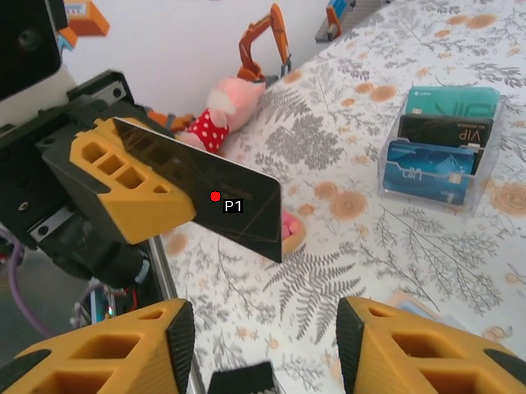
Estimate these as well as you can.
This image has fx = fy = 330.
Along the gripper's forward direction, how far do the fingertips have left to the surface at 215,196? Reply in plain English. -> Approximately 5.5 cm.
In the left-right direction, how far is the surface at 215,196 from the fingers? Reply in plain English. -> Around 2.1 cm left.
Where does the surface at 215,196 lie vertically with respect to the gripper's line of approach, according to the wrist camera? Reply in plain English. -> It's 1.1 cm up.
